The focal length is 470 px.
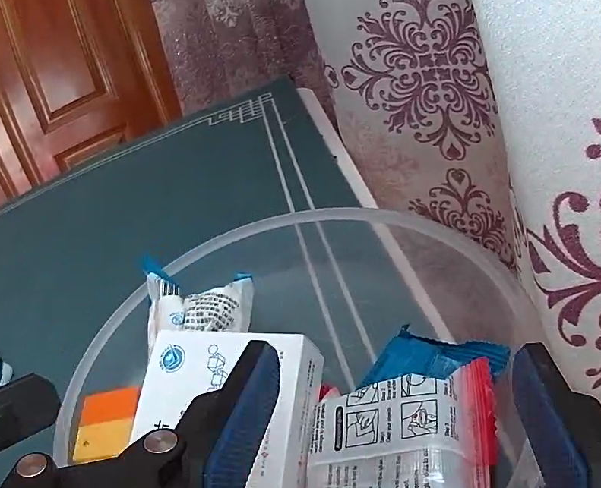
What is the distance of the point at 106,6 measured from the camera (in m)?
0.810

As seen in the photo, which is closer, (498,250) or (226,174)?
(498,250)

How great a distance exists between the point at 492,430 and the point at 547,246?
0.057 m

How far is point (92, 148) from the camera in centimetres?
95.1

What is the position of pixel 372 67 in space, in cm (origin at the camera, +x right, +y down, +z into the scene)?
(5.0, -12.9, 32.2)

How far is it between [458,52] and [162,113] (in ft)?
2.602

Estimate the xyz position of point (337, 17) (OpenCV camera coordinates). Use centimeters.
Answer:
(2.2, -16.4, 31.1)

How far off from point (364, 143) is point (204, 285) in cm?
18.3

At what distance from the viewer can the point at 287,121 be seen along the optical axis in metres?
0.483

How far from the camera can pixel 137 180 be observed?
0.487m

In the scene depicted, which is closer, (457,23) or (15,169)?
(457,23)

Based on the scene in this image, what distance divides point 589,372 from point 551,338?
17 mm

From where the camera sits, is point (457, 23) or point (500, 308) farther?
point (457, 23)

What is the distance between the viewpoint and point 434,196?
0.367m

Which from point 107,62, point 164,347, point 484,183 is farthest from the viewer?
point 107,62

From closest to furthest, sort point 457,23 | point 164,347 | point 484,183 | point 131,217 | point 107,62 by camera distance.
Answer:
point 164,347 → point 457,23 → point 484,183 → point 131,217 → point 107,62

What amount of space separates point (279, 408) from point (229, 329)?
0.071 metres

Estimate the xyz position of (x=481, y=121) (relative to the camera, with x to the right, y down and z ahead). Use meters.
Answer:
(0.126, -0.087, 0.303)

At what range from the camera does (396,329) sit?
22.5 centimetres

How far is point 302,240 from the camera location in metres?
0.267

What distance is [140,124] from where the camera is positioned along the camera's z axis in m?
0.950

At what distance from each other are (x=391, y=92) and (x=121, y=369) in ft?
0.854

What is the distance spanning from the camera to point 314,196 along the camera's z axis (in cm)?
35.0
